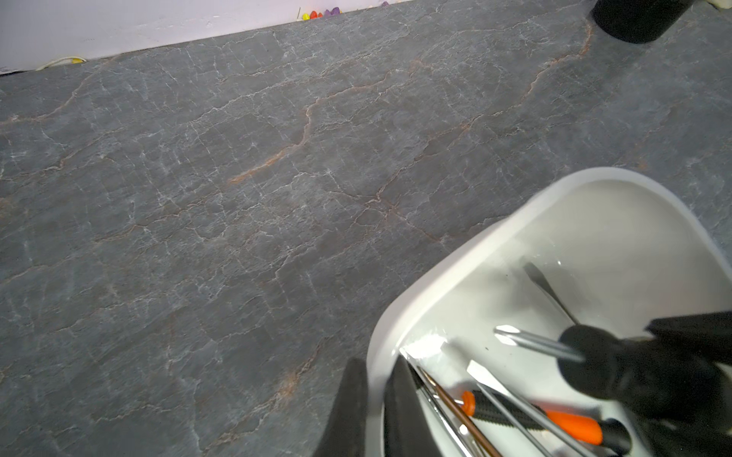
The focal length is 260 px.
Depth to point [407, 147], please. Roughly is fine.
Roughly 26cm.

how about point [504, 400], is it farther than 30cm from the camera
No.

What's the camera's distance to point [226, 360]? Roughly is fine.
Roughly 18cm.

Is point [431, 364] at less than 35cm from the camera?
Yes.

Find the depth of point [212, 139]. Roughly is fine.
Roughly 25cm.

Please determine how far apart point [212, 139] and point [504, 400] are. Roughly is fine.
Roughly 31cm.

